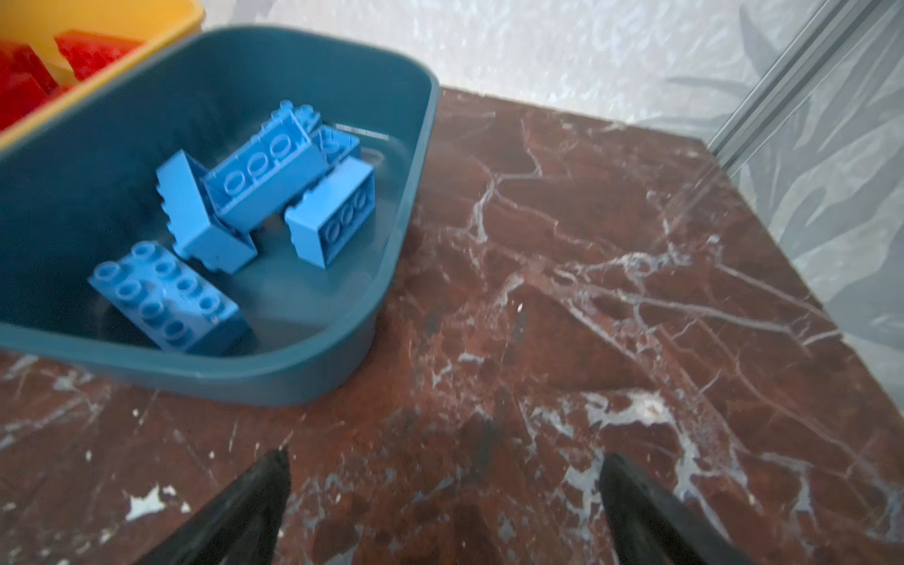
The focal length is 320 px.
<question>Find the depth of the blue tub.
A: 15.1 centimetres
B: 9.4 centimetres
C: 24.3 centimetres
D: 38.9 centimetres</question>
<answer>A: 15.1 centimetres</answer>
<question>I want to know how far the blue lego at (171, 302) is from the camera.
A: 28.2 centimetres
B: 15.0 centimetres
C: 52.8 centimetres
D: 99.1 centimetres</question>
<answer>B: 15.0 centimetres</answer>
